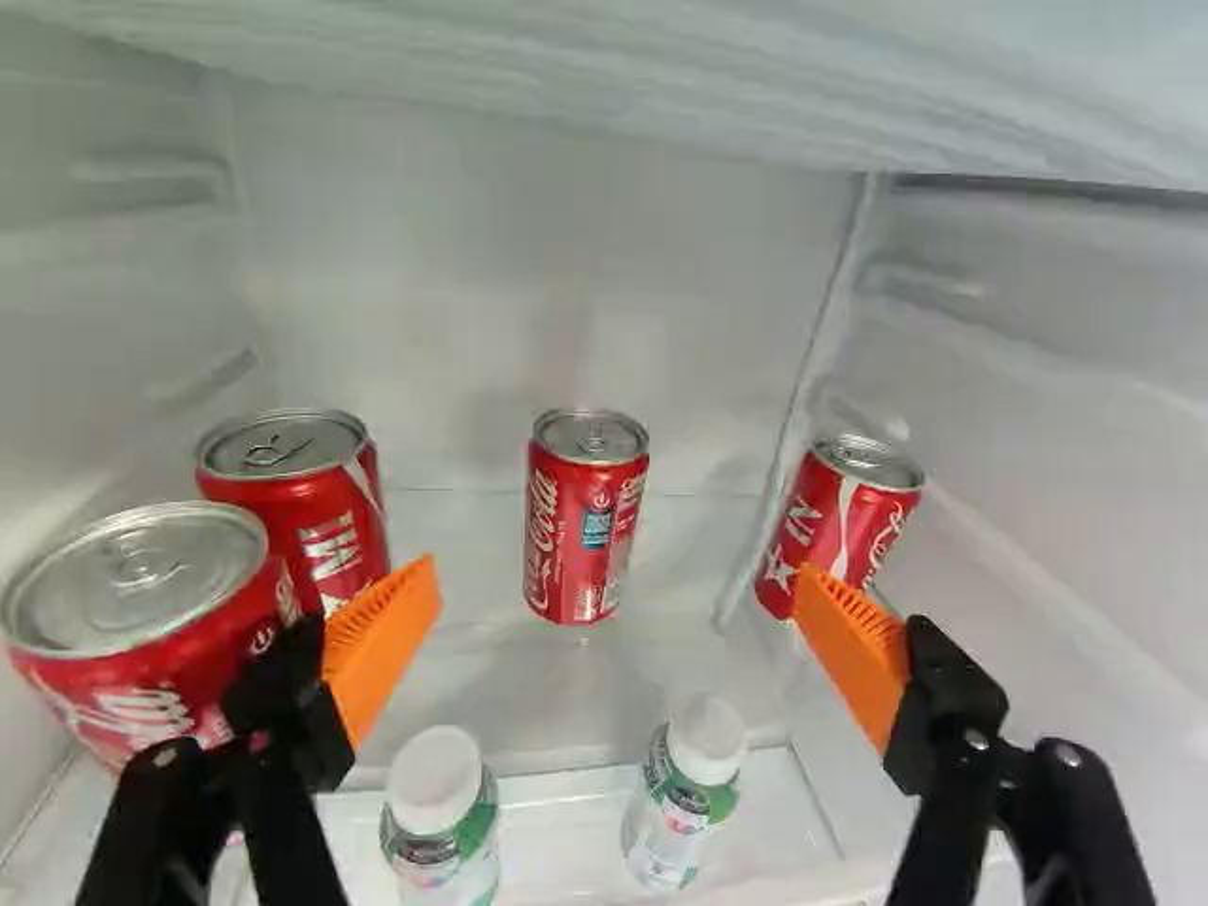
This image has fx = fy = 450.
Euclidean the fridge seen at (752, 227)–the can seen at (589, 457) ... 20.0 cm
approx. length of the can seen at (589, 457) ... 10.9 cm
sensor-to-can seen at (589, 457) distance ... 19.1 cm
